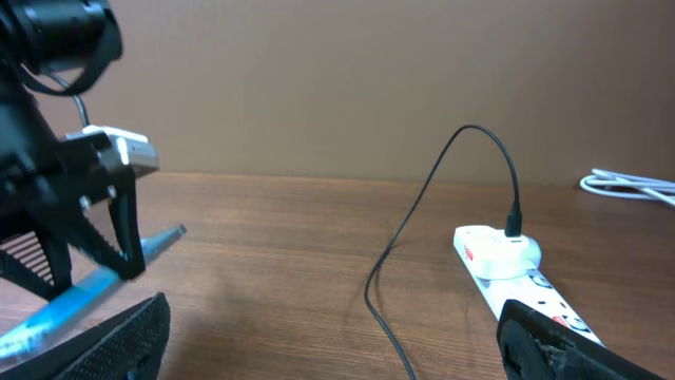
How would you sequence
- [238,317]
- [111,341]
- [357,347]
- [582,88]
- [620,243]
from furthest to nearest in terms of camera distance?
[582,88] > [620,243] > [238,317] > [357,347] > [111,341]

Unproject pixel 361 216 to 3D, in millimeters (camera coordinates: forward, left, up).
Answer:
(519, -41, -42)

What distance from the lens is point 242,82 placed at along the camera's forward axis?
61.1 cm

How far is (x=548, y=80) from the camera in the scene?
53.1cm

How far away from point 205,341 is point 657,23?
705 millimetres

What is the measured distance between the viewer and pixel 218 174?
68.3 centimetres

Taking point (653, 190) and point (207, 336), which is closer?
point (207, 336)

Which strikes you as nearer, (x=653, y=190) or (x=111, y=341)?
(x=111, y=341)

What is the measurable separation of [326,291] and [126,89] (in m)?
0.57

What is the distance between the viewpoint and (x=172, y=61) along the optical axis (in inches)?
24.14

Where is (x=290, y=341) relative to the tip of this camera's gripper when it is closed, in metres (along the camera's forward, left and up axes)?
(0.220, 0.040, -0.106)

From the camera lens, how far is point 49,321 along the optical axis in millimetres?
219

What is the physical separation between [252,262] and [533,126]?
0.49 m

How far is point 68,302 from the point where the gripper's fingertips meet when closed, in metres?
0.24

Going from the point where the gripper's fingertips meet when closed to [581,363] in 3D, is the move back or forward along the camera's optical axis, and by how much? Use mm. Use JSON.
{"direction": "back", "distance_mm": 31}

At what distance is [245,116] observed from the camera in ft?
2.09

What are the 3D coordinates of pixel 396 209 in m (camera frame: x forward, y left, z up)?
(0.537, -0.097, -0.032)

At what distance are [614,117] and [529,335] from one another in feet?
2.06

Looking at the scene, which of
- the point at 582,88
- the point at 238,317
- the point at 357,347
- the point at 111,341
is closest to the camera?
the point at 111,341

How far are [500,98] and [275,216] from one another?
1.339ft

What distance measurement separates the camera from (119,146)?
0.921 ft

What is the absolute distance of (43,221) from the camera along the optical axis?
0.651ft

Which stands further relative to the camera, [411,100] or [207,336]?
[411,100]

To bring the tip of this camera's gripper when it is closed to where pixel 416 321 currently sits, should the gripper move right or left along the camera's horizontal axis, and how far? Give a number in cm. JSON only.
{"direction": "right", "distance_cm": 8.0}

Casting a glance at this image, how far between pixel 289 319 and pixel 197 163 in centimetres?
46.5

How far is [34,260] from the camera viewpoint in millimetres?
252

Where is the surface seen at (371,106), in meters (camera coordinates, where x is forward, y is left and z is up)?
(0.592, -0.065, 0.143)
